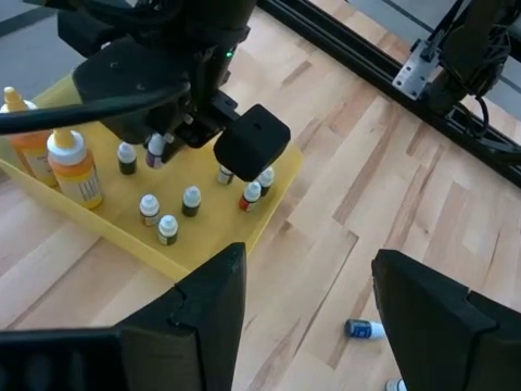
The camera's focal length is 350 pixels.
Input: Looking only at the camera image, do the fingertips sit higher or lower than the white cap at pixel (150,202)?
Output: lower
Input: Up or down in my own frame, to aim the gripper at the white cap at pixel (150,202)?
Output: down
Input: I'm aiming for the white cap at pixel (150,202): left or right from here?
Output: left
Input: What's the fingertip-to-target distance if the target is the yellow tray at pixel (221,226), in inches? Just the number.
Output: 11.8
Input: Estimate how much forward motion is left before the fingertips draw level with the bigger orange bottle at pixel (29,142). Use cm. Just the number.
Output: 19.7
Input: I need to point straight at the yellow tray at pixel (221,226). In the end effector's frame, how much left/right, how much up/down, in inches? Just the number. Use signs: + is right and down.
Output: (-3.1, 4.3)
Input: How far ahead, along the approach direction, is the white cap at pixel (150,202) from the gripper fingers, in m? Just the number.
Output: 0.222
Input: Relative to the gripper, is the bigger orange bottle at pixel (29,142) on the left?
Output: yep
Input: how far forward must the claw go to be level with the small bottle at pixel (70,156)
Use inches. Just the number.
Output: 7.2
